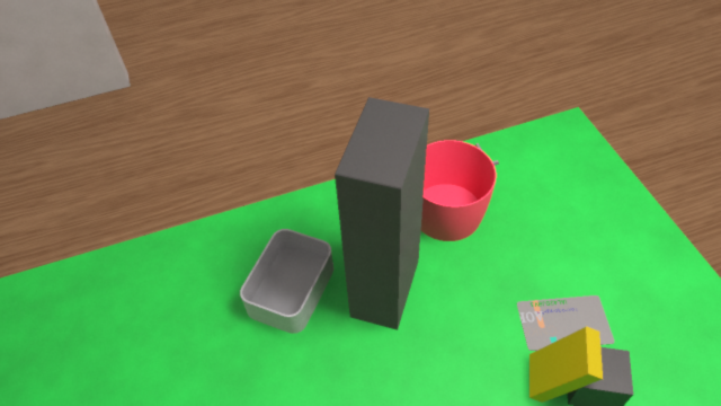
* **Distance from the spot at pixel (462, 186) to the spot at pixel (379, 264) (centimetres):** 23.0
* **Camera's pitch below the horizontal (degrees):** 53
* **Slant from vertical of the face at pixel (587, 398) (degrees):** 0
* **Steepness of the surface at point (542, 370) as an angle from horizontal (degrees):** 63
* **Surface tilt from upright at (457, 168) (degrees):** 6
